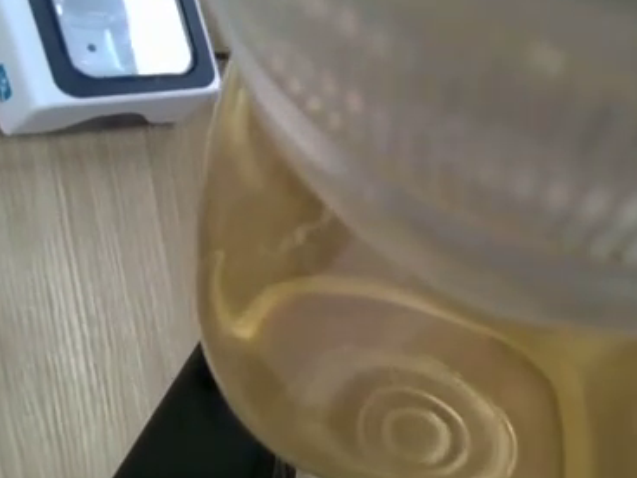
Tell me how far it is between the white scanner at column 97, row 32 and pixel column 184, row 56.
roughly 4.7 cm

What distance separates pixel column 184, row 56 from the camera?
roughly 35.3 cm

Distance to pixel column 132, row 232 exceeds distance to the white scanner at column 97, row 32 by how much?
roughly 5.7 cm

